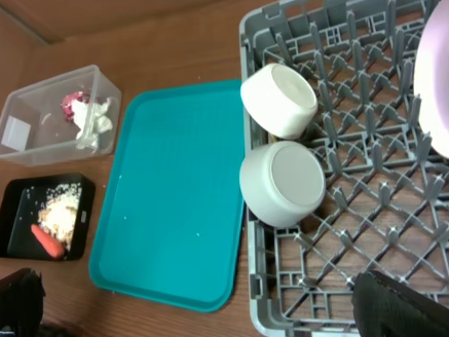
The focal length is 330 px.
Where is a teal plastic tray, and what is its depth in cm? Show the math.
Pixel: (170, 226)
Edge pixels: (157, 301), (188, 86)
Span in pixels = sqrt((188 - 157)**2 + (301 - 86)**2) = 217 px
Real span ~ 41.3 cm
Distance = focal length * real span / span in pixels = 330 * 41.3 / 217 = 62.8 cm
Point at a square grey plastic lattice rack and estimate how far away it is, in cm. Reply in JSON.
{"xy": [340, 32], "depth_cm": 56.1}
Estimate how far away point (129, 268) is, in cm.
61.5
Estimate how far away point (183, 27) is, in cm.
77.9
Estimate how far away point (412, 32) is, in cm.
49.9
